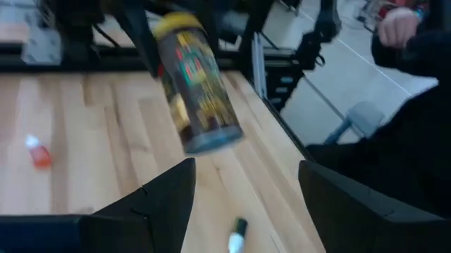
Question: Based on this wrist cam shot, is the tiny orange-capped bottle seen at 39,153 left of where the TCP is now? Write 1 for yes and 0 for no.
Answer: 1

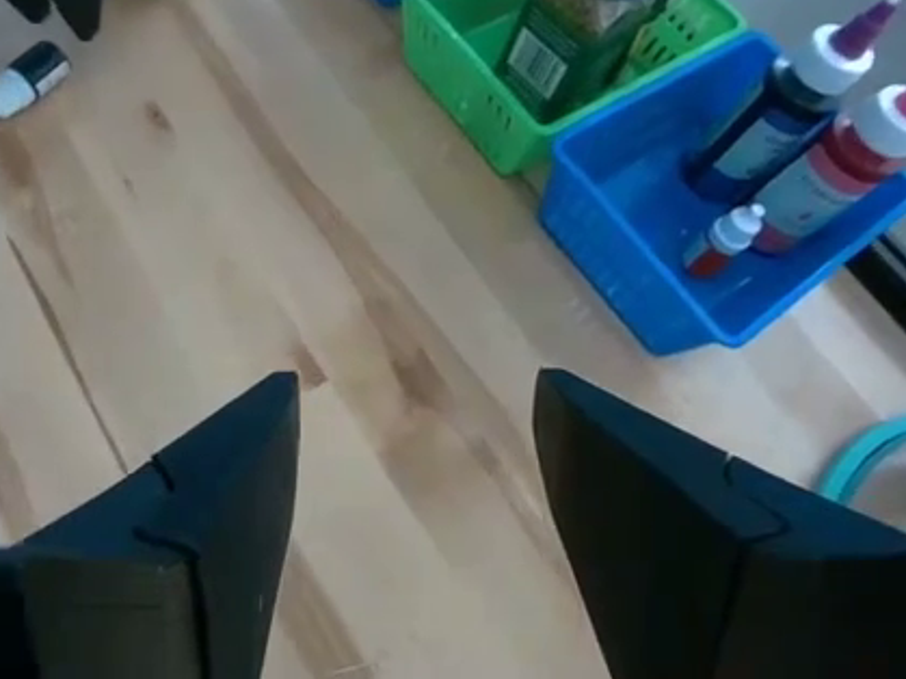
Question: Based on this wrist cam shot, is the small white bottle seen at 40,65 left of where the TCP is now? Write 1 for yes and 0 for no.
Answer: 1

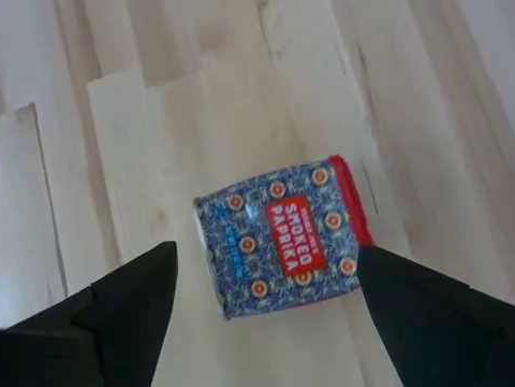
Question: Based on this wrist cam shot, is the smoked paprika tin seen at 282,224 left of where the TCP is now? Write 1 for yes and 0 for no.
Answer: 0

